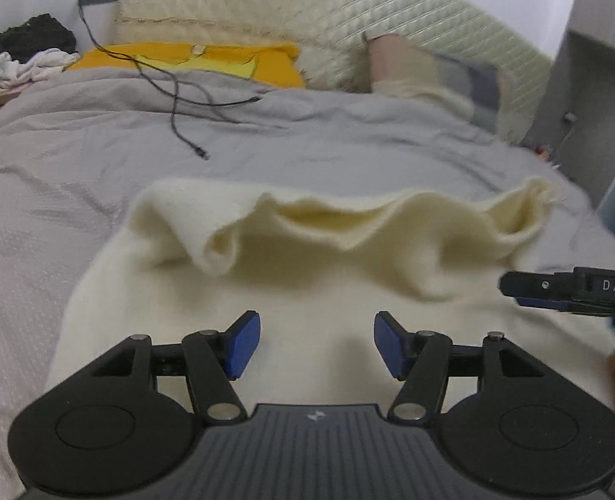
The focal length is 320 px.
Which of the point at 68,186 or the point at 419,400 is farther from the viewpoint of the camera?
the point at 68,186

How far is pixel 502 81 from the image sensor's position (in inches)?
38.06

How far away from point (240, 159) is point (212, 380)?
1.354 feet

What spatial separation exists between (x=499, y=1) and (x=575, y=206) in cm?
97.4

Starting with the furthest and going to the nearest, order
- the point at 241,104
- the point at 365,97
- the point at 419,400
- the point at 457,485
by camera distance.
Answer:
the point at 365,97 > the point at 241,104 > the point at 419,400 > the point at 457,485

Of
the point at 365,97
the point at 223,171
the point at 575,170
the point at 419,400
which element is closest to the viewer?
the point at 419,400

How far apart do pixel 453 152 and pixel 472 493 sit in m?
0.742

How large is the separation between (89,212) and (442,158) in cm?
63.9

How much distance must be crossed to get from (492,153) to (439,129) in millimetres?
203

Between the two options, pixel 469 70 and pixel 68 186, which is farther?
pixel 469 70

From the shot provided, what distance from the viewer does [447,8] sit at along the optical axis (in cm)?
82.6

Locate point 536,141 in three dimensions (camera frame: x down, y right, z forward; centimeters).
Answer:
(-59.6, 125.1, 132.1)

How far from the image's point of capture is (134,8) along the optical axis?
64.7cm

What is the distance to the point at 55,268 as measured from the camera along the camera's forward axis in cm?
20.3

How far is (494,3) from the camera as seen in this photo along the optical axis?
0.869 m

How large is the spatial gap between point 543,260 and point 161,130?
64.6 cm

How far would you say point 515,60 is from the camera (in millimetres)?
979

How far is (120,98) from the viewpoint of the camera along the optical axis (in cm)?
43.8

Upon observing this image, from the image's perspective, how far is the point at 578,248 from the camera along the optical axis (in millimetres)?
512

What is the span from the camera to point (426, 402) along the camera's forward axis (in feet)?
0.205

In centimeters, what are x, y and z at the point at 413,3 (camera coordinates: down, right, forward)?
(-86.8, 36.4, 81.2)

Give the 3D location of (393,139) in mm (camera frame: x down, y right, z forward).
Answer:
(-230, 177, 615)

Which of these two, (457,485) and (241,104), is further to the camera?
(241,104)
